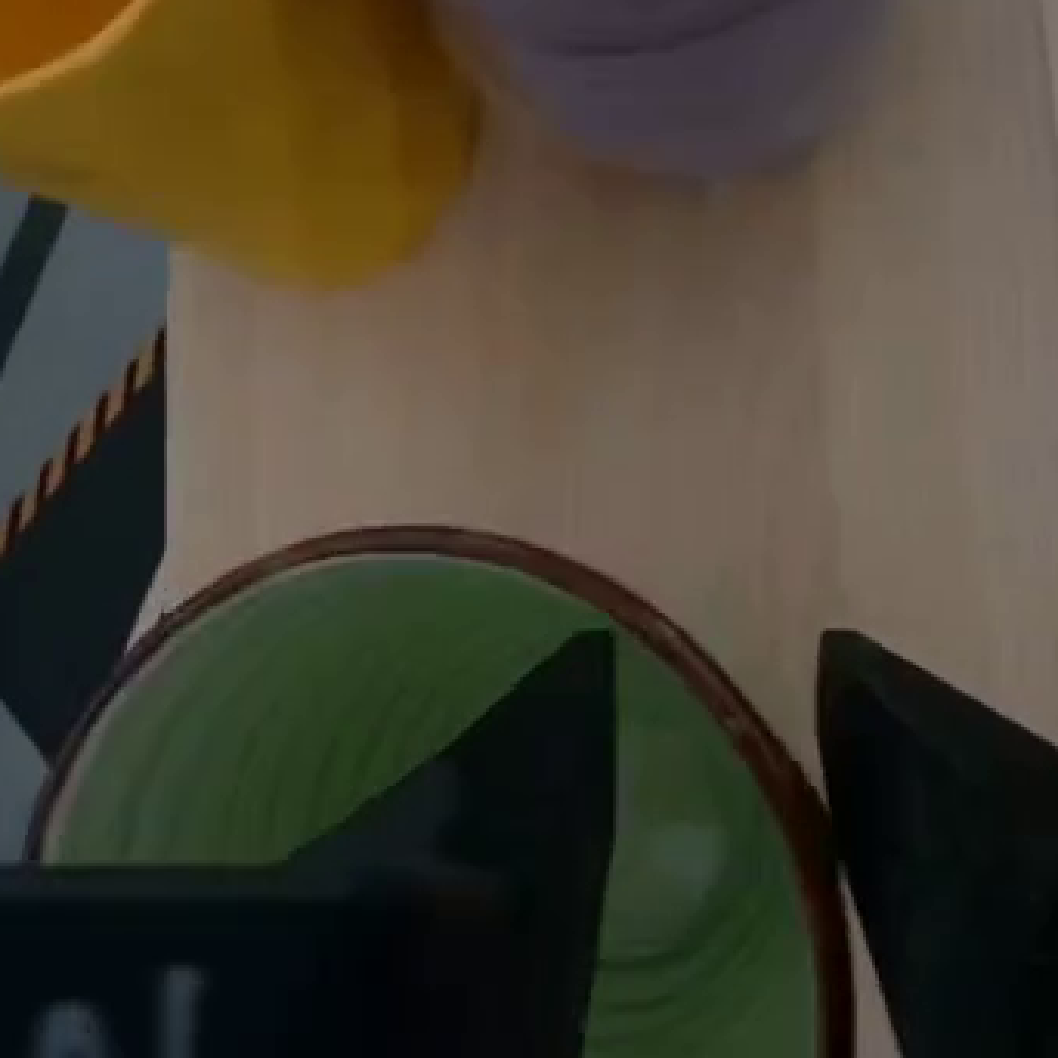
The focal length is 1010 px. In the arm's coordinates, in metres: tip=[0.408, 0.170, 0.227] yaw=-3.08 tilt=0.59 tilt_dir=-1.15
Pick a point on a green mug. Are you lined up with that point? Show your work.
Green mug: pixel (320, 669)
Going straight down, the gripper lands at: (837, 701)
Offset right in the image ~ -0.045 m
Offset up in the image ~ 0.002 m
Image right, in the arm's axes = (cos(yaw), sin(yaw)) = (cos(-3.08), sin(-3.08)) = (-0.998, -0.062)
Image up, in the arm's axes = (-sin(yaw), cos(yaw)) = (0.062, -0.998)
Move = offset right * image right + offset up * image up = -0.045 * (-0.998, -0.062) + 0.002 * (0.062, -0.998) = (0.045, 0.001) m
Goal = tip + move = (0.408, 0.170) + (0.045, 0.001) = (0.453, 0.171) m
Length of the move = sqrt(0.045**2 + 0.001**2) = 0.045 m
Lined up (within 0.02 m)? 0.045 >= 0.02, so no
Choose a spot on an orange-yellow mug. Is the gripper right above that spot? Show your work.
Orange-yellow mug: pixel (211, 88)
Going straight down, the gripper lands at: (837, 701)
Offset right in the image ~ -0.068 m
Offset up in the image ~ 0.081 m
Image right, in the arm's axes = (cos(yaw), sin(yaw)) = (cos(-3.08), sin(-3.08)) = (-0.998, -0.062)
Image up, in the arm's axes = (-sin(yaw), cos(yaw)) = (0.062, -0.998)
Move = offset right * image right + offset up * image up = -0.068 * (-0.998, -0.062) + 0.081 * (0.062, -0.998) = (0.073, -0.077) m
Goal = tip + move = (0.408, 0.170) + (0.073, -0.077) = (0.481, 0.093) m
Length of the move = sqrt(0.073**2 + (-0.077)**2) = 0.106 m
Lined up (within 0.02 m)? 0.106 >= 0.02, so no
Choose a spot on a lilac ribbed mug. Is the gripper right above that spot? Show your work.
Lilac ribbed mug: pixel (672, 47)
Going straight down, the gripper lands at: (837, 701)
Offset right in the image ~ -0.007 m
Offset up in the image ~ 0.084 m
Image right, in the arm's axes = (cos(yaw), sin(yaw)) = (cos(-3.08), sin(-3.08)) = (-0.998, -0.062)
Image up, in the arm's axes = (-sin(yaw), cos(yaw)) = (0.062, -0.998)
Move = offset right * image right + offset up * image up = -0.007 * (-0.998, -0.062) + 0.084 * (0.062, -0.998) = (0.012, -0.083) m
Goal = tip + move = (0.408, 0.170) + (0.012, -0.083) = (0.420, 0.087) m
Length of the move = sqrt(0.012**2 + (-0.083)**2) = 0.084 m
Lined up (within 0.02 m)? 0.084 >= 0.02, so no
